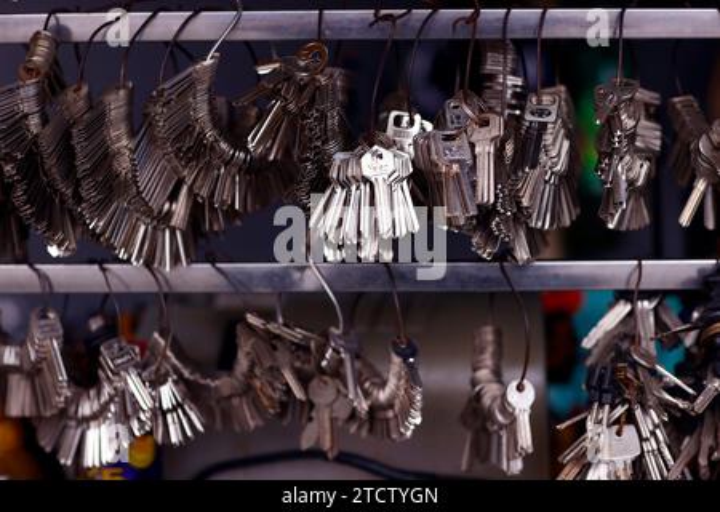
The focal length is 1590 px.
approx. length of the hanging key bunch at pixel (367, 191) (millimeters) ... 140
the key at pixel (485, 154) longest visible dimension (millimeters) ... 53
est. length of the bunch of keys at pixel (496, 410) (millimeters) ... 93
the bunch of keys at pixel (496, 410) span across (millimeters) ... 45
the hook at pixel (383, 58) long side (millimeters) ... 76
